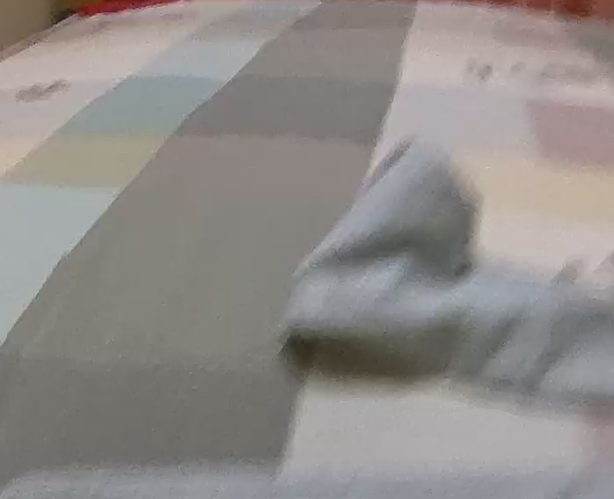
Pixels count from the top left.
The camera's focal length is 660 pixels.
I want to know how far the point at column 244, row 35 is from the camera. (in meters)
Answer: 1.141 m
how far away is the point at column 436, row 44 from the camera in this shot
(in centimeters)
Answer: 106.3 cm
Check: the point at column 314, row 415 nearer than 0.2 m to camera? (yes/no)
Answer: No
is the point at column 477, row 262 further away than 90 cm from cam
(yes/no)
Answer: No
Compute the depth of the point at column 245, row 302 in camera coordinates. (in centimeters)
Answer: 45.5 cm
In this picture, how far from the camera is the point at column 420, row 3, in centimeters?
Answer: 145.3 cm
